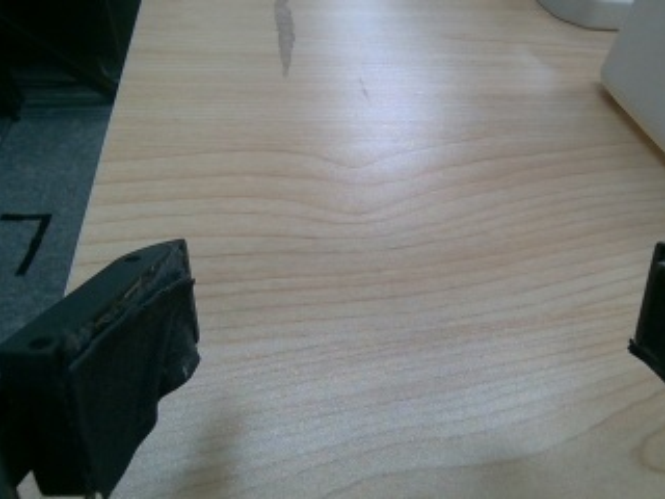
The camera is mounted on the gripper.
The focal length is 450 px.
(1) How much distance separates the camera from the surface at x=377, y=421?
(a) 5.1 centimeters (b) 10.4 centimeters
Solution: b
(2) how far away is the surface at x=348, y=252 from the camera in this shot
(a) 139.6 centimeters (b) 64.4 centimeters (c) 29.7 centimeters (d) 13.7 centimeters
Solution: d
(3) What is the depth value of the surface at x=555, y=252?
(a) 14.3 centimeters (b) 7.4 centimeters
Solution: a
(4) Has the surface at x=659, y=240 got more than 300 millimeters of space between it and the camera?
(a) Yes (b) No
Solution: b
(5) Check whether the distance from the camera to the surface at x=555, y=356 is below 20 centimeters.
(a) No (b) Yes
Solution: b
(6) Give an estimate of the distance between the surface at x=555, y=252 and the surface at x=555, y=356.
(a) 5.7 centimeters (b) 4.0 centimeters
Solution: b
